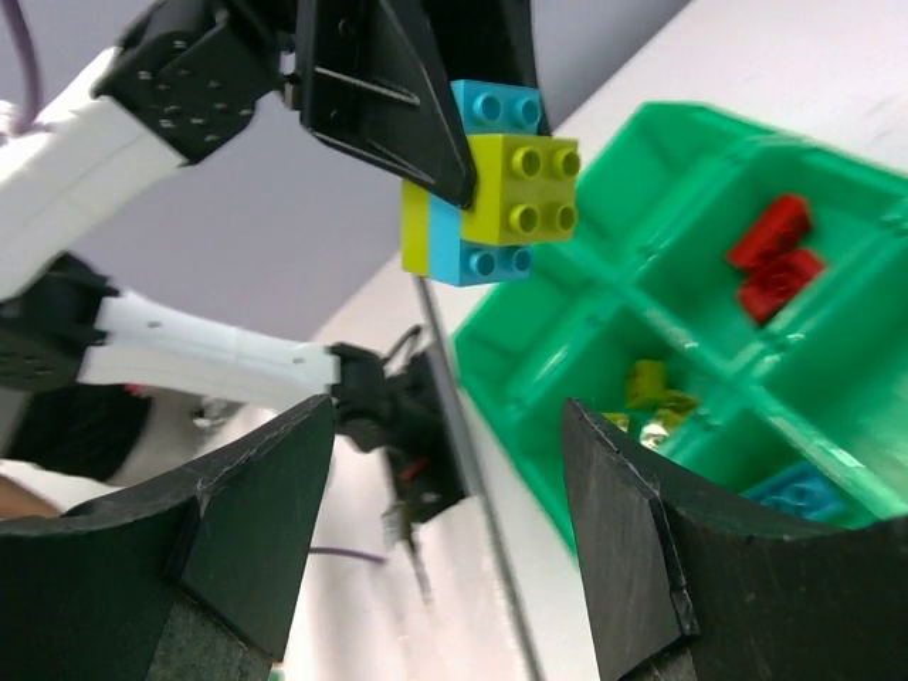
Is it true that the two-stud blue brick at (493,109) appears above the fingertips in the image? Yes
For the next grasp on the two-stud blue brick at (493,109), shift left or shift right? Right
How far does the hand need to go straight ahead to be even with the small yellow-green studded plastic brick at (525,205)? 5.5cm
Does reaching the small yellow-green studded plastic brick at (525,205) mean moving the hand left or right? Right
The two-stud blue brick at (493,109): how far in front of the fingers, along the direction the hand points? 8.6cm
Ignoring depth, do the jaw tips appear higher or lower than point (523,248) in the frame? Lower
